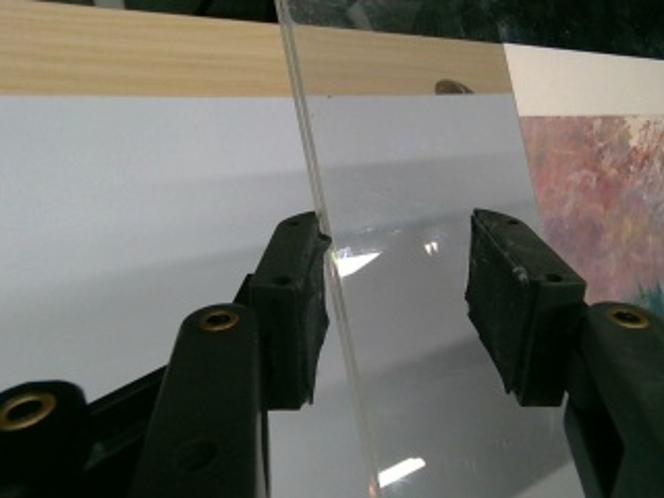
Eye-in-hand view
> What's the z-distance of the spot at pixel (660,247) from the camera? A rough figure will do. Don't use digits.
Sixteen centimetres.
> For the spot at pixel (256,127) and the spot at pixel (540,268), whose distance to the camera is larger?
The spot at pixel (256,127).
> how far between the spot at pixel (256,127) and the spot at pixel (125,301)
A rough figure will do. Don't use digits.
Thirteen centimetres.
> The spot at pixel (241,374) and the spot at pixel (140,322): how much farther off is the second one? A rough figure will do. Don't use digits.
Fourteen centimetres.
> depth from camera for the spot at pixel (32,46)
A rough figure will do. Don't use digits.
Twenty-seven centimetres.
